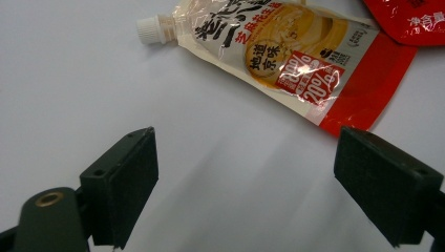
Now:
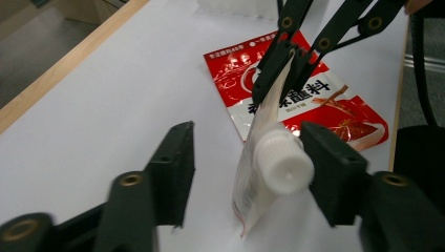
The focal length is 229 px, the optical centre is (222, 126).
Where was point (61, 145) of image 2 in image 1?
out of view
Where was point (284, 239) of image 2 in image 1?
[402, 138]
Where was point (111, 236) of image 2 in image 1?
on the gripper
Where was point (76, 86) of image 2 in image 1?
out of view
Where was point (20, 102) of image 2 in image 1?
out of view
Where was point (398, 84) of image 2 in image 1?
out of view
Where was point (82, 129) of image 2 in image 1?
out of view
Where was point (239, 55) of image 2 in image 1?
out of view
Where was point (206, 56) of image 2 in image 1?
out of view
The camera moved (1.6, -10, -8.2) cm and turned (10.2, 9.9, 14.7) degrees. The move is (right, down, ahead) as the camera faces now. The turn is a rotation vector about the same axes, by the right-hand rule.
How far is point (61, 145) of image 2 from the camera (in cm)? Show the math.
Match in image 1: out of view, so can't triangulate
Depth by eye ~ 31.3 cm
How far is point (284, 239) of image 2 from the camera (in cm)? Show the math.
Match in image 1: (402, 138)
Lens distortion: small
With the camera's turn undone = (402, 138) rotated by (-10.2, -9.9, -14.7) degrees = (349, 138)
Parallax in y = 138 - 239 = -101 px
Pixels from centre = 138 - 126 = 12 px
Depth = (focal length * move down - pixels from centre * move ahead) / parallax = (229 * (-10) - 12 * (-8.2)) / (-101) = (-2290 - (-98.4)) / (-101) = -2191.6 / (-101) = 21.7 cm
